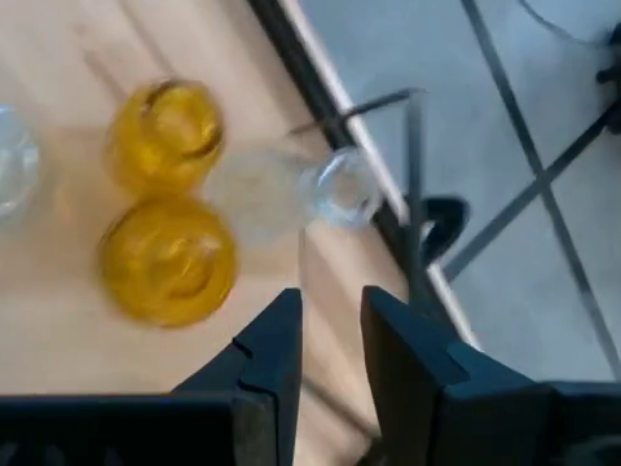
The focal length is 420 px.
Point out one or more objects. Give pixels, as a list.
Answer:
- long-necked clear vase (317, 188)

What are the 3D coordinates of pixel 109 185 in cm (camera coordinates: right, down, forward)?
(-13.3, -3.1, 27.3)

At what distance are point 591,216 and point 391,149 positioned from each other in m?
1.239

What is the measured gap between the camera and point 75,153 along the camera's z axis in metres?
0.262

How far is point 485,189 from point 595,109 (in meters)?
0.823

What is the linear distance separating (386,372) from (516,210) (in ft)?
6.339

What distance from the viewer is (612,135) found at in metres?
2.114

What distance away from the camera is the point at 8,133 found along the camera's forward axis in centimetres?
17.3

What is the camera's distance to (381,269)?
0.435m

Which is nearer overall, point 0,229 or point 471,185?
point 0,229

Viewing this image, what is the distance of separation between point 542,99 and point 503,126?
27.5 centimetres

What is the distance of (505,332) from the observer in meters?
1.823

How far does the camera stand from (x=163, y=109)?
0.623ft

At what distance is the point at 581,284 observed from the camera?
6.774 ft

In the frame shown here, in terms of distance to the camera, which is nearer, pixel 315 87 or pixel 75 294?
pixel 75 294

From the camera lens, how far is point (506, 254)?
179.7 centimetres

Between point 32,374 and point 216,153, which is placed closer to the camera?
point 216,153

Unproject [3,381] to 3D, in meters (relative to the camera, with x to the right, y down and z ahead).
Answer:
(-0.189, 0.091, 0.249)
